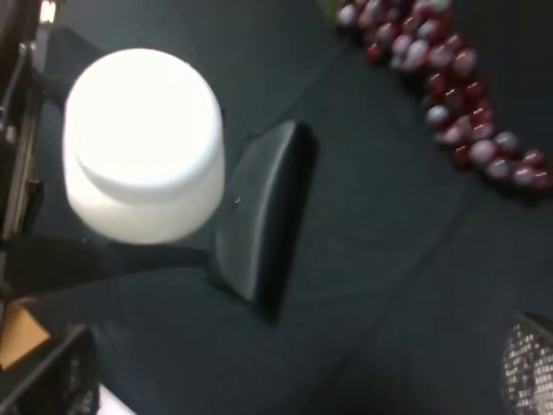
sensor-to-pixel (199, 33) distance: 58.5 cm
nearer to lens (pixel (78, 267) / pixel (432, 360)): Pixel (78, 267)
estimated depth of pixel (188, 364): 49.4 cm
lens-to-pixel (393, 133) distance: 50.8 cm
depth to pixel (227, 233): 48.7 cm
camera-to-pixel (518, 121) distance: 48.2 cm
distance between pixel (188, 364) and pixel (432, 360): 21.9 cm
